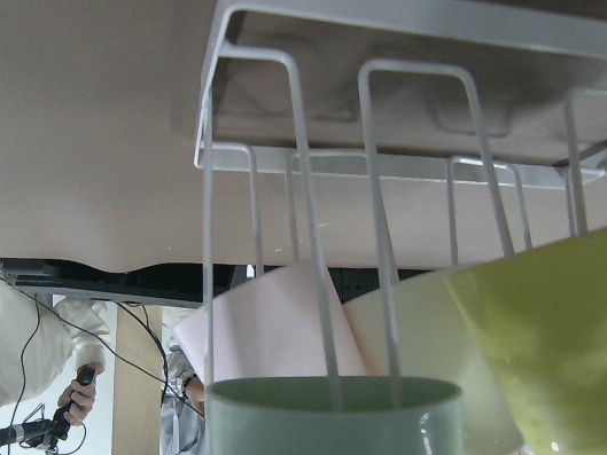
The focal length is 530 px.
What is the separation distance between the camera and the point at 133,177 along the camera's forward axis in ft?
1.030

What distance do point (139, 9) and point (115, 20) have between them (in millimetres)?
10

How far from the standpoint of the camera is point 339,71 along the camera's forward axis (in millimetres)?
209

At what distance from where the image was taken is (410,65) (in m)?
0.204

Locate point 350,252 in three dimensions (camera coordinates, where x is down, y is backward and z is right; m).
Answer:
(0.026, -0.548, 0.048)

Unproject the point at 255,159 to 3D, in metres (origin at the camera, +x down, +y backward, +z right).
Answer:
(-0.036, -0.286, -0.026)

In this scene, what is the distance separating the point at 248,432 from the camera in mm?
142

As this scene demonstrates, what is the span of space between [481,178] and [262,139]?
13.3 cm

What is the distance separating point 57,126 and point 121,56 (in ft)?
0.237

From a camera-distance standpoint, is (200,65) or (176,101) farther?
(176,101)

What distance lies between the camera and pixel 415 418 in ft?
0.455

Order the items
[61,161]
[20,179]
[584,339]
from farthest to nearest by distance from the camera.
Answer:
[20,179] > [61,161] > [584,339]

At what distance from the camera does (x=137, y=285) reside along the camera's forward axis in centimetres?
59.4

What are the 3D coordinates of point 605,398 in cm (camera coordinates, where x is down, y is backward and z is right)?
(5.2, -16.3, 9.2)

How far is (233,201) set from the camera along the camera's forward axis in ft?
1.206

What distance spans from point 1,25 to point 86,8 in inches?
1.24

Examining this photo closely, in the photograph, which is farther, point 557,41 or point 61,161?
point 61,161

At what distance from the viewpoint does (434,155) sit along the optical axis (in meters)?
0.300

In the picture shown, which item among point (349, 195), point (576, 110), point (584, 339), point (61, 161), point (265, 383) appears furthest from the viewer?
point (349, 195)

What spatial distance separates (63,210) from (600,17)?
33.6 cm

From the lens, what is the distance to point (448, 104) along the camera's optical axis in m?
0.240

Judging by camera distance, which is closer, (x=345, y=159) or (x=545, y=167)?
(x=345, y=159)
